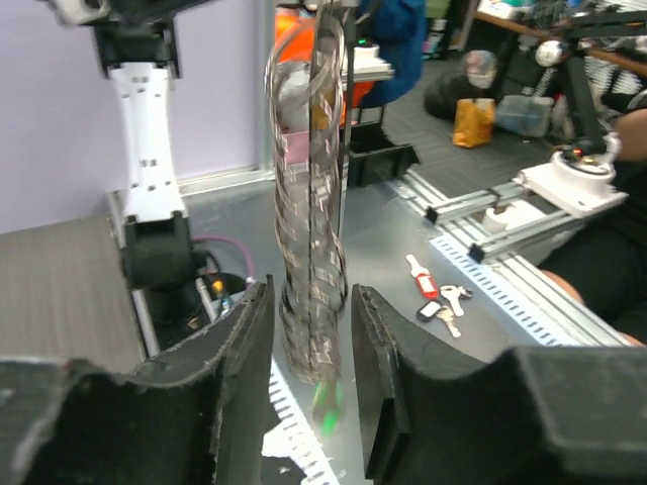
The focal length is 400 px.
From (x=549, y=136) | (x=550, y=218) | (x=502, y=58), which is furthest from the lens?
(x=549, y=136)

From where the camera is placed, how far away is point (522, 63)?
327.5 centimetres

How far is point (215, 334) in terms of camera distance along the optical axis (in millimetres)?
93

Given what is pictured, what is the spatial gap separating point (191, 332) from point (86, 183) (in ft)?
1.16

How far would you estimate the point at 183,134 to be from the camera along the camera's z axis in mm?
686

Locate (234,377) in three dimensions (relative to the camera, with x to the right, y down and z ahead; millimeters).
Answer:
(-18, 27, 79)

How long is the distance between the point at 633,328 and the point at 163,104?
77.1 cm

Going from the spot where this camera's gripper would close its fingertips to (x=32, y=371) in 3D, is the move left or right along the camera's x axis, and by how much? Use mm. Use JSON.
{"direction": "left", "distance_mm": 21}

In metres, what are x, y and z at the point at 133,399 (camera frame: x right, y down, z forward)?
(-0.021, 0.017, 0.043)

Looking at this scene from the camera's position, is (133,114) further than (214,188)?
No

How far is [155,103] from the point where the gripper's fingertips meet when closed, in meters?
0.36

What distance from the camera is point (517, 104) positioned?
118.43 inches

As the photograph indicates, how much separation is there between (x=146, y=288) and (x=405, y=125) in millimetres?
2839

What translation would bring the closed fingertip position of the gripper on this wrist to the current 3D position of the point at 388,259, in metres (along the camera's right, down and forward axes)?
(0.106, 0.005, 0.484)

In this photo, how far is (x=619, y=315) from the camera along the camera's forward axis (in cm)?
70.7

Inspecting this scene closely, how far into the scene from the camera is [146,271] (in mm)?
406

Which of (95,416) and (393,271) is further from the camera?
(393,271)

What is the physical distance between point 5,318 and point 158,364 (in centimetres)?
54.8

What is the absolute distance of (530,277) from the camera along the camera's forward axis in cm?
63.4

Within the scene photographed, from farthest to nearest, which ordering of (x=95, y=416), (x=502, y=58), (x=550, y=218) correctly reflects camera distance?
(x=502, y=58) > (x=550, y=218) > (x=95, y=416)

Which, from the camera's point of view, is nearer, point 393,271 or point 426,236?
point 393,271

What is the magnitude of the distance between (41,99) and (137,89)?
0.25 meters

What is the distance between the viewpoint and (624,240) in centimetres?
77.4

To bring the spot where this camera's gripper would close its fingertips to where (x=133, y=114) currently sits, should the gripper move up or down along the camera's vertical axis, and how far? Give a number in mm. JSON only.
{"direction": "up", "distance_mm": 153}

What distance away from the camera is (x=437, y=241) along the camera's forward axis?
0.68 meters

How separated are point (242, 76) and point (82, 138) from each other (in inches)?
10.79

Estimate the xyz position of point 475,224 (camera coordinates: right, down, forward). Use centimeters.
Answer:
(27.8, -3.6, 72.8)
